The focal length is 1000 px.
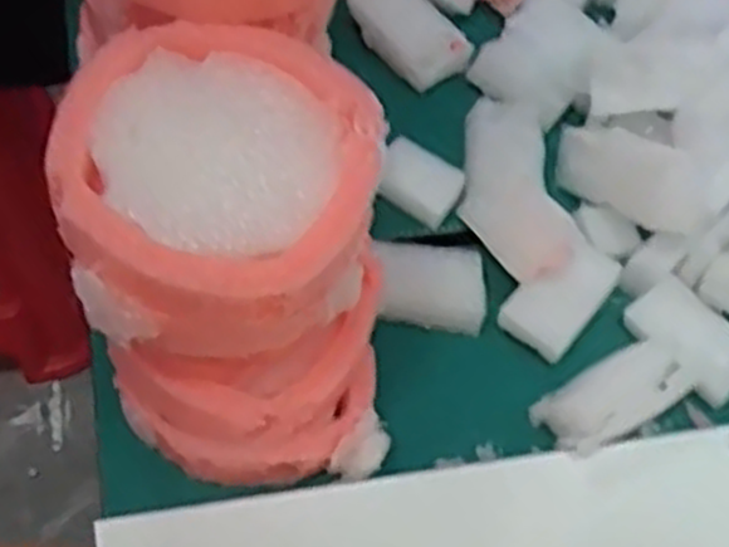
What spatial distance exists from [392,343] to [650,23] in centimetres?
20.4

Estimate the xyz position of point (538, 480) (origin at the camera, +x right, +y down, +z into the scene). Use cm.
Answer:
(6.3, 7.7, 39.6)

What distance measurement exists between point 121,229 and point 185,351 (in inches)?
2.23

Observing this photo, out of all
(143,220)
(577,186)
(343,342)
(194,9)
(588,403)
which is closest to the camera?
(143,220)

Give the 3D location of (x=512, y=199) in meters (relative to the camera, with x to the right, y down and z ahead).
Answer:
(0.061, -0.032, 0.435)

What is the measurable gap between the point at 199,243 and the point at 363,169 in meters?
0.056

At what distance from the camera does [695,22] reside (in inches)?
19.07

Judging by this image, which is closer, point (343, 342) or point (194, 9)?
point (194, 9)

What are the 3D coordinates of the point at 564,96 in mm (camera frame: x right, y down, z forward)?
(95, -86, 494)

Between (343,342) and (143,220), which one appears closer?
(143,220)

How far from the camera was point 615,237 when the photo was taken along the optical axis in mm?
457

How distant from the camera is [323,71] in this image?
12.96 inches

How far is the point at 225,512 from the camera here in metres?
0.371

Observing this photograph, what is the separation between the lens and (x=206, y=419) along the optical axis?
13.88 inches

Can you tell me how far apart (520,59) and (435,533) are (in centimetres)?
23.7

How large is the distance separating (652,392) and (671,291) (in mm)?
55

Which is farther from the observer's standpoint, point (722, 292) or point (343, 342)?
point (722, 292)

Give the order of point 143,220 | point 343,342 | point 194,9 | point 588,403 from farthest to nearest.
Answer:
point 588,403 > point 343,342 > point 194,9 > point 143,220

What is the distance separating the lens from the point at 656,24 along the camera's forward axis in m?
0.483

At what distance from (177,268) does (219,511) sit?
12.7 centimetres

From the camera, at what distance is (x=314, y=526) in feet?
1.224

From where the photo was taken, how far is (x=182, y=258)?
28.0 centimetres

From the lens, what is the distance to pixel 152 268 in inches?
11.01
